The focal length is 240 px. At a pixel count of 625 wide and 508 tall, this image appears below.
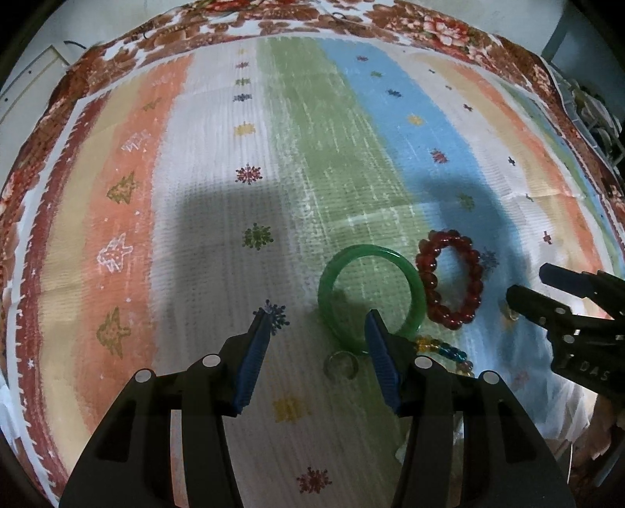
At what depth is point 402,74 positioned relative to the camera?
0.280 metres

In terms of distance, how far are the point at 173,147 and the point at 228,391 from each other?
22.9cm

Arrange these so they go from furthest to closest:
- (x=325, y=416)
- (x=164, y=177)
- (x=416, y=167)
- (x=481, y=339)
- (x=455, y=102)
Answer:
(x=455, y=102), (x=416, y=167), (x=164, y=177), (x=481, y=339), (x=325, y=416)

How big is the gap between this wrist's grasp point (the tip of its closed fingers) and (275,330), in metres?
0.030

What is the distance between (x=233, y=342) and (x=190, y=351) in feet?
0.233

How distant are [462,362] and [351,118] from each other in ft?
0.817

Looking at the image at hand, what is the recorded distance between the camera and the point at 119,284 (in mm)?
141

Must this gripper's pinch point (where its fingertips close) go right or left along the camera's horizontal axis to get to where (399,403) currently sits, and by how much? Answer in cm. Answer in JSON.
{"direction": "right", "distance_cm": 2.7}

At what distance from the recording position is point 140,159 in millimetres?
184

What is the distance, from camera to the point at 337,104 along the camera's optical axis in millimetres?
228

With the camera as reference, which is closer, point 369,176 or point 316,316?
point 316,316

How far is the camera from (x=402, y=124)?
22.5cm

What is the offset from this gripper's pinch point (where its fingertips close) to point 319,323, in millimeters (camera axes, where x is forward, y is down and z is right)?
(17, 7, 2)

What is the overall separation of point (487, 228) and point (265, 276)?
0.673 feet

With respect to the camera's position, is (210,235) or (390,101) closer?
(210,235)

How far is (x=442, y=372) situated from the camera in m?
0.069

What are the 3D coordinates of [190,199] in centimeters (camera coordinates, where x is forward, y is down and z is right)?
(17.2, -4.7, -10.3)

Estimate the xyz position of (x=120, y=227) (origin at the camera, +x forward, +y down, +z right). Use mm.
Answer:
(158, -27, -173)

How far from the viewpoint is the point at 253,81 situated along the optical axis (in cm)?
23.8

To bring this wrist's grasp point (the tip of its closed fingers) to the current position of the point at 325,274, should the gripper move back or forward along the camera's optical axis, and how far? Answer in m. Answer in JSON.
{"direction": "forward", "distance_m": 0.029}

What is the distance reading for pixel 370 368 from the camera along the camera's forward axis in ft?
0.460

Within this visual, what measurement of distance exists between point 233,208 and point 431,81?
1.238 ft

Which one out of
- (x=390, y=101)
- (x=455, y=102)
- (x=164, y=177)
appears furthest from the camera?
(x=455, y=102)

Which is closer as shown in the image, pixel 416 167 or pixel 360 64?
pixel 416 167

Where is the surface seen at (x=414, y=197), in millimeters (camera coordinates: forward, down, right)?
(189, -51, 84)

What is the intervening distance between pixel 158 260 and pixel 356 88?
0.290 meters

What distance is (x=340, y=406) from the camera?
130 mm
